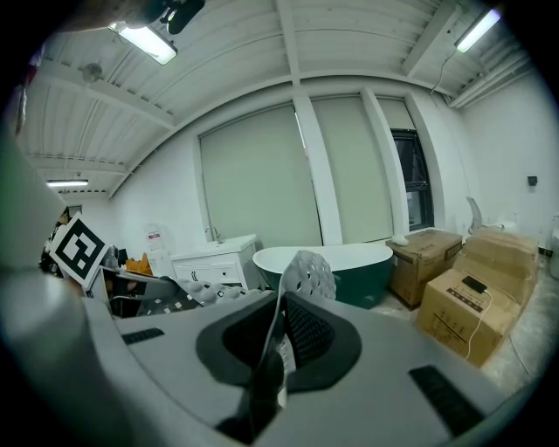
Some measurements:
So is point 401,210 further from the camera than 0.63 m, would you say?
Yep
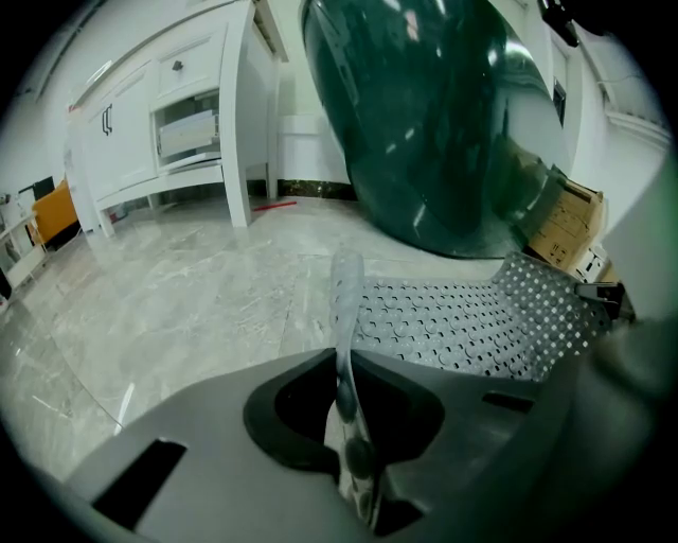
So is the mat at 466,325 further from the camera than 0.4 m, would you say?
Nope
